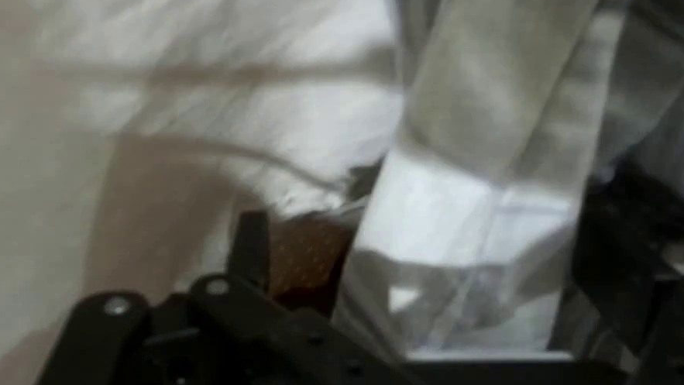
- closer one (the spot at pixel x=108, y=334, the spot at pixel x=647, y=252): The spot at pixel x=108, y=334.
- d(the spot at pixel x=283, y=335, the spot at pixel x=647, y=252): 9.2 cm.
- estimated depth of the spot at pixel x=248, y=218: 15.1 cm.
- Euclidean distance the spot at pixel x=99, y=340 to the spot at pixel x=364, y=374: 4.7 cm.
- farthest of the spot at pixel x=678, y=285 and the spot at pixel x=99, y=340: The spot at pixel x=678, y=285.
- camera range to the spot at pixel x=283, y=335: 9.3 cm.
